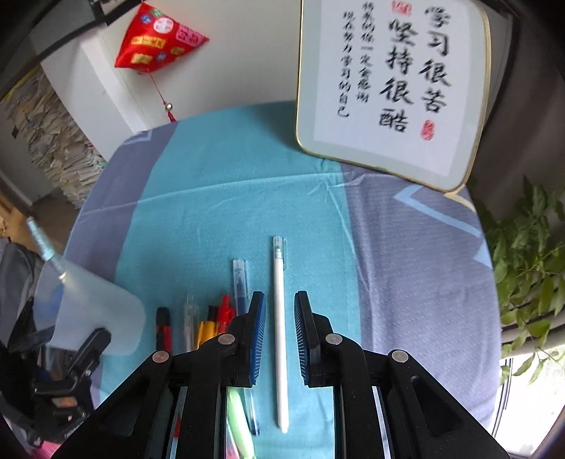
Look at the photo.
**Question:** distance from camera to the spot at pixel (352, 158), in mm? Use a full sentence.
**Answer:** From the viewpoint of this photo, the spot at pixel (352, 158) is 204 millimetres away.

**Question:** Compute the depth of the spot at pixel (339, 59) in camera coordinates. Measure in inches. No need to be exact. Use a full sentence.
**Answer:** The spot at pixel (339, 59) has a depth from the camera of 6 inches.

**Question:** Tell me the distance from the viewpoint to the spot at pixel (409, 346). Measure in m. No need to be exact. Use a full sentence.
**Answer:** Seen from the camera, the spot at pixel (409, 346) lies at a depth of 0.13 metres.

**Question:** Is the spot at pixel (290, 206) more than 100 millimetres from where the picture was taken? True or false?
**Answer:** true

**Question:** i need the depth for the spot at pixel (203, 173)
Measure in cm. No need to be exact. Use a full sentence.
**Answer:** Measured from the camera, the spot at pixel (203, 173) is 24 centimetres away.

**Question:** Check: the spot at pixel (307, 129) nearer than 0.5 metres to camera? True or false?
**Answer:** true

